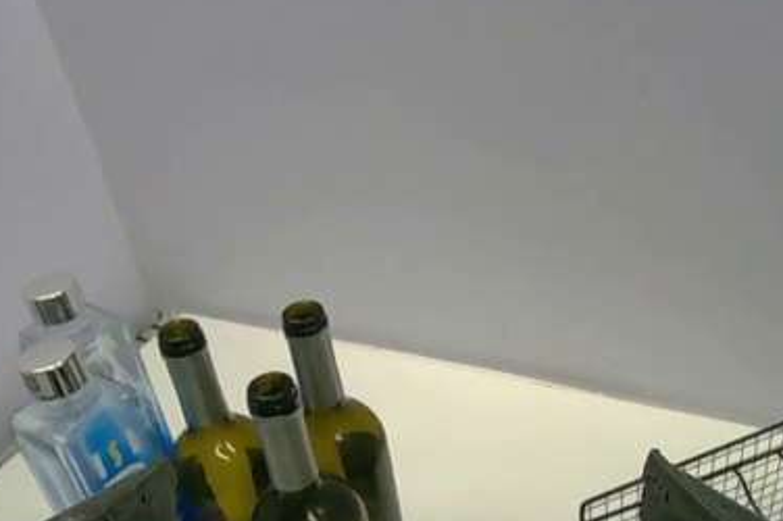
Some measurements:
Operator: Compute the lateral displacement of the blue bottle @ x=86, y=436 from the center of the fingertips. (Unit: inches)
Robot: Close to 7.8 inches to the left.
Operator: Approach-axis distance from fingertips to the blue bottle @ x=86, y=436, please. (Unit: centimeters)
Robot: Roughly 19.8 centimeters ahead of the tips.
